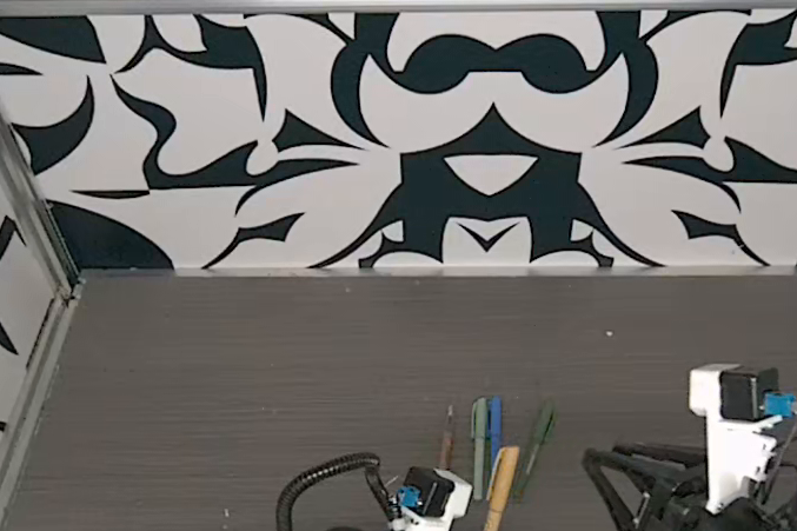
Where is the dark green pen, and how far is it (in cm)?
(540, 433), 106.5 cm
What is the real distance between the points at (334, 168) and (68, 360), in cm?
43.8
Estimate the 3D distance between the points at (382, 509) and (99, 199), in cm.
77.6
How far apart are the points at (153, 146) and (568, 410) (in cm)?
62.1
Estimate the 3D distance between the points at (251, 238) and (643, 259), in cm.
56.2
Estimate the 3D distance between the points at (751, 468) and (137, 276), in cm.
97.5
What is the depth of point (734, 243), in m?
1.271
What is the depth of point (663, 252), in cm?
128.6
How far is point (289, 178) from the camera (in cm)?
116.1
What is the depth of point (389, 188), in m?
1.185
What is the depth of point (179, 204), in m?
1.203
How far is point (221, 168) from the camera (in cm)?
115.9
